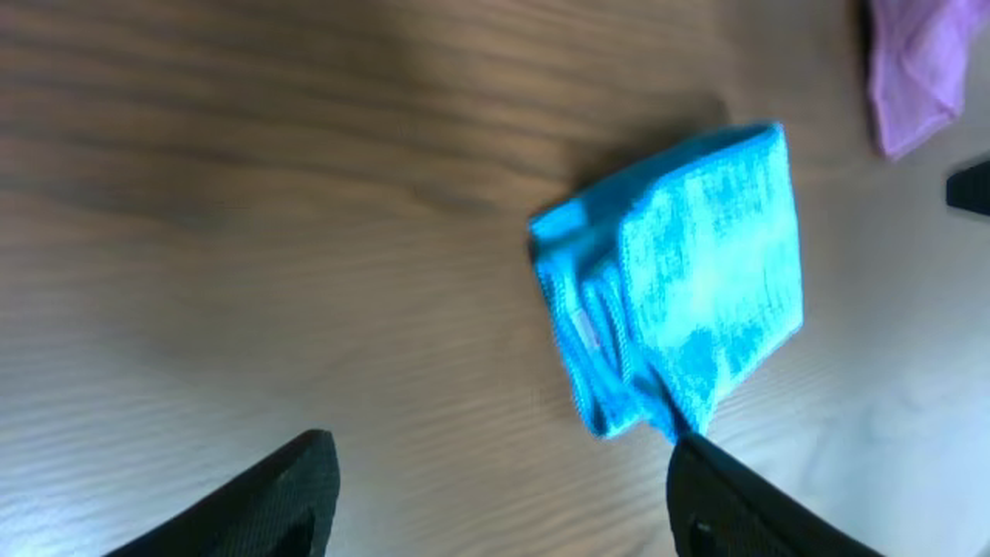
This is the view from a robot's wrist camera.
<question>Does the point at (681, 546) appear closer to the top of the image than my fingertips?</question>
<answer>no</answer>
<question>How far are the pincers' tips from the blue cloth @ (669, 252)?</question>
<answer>15.5 cm</answer>
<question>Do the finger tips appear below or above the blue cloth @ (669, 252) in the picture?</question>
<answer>below</answer>
